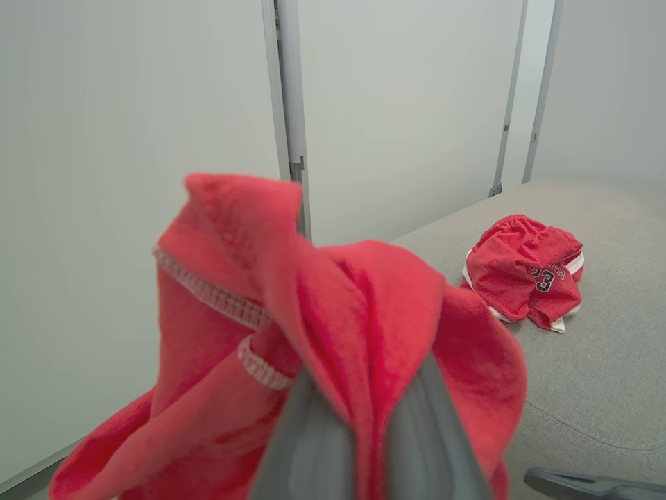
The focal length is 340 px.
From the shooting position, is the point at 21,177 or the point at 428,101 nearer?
the point at 21,177

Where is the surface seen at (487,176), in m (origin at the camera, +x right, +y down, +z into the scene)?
(0.692, -0.332, 1.434)

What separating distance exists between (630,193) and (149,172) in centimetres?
125.0

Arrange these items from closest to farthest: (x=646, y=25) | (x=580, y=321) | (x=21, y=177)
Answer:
(x=580, y=321)
(x=21, y=177)
(x=646, y=25)

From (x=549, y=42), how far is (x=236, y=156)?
4.142 feet

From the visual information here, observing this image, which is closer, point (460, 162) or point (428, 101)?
point (428, 101)

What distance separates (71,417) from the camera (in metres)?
0.652

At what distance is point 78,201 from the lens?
0.556 metres

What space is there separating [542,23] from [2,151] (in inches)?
61.85

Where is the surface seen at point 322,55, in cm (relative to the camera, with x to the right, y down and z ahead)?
(-2.3, -42.6, 73.0)

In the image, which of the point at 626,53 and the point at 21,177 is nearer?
the point at 21,177

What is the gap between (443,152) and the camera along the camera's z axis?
3.773ft

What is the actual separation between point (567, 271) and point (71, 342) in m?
0.797

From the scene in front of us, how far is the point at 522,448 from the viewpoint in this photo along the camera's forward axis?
1.155ft

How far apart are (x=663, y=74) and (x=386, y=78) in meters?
0.966

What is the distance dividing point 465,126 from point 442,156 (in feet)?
0.529

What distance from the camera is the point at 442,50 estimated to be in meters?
0.964

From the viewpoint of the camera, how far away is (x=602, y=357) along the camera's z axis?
0.371 meters

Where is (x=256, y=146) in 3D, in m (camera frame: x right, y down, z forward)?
(-0.156, -0.215, 0.715)

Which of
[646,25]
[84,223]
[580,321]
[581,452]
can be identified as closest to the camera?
[581,452]

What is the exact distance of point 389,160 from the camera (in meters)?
0.988

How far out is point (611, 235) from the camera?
62.7 cm

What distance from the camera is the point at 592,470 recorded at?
0.998 ft
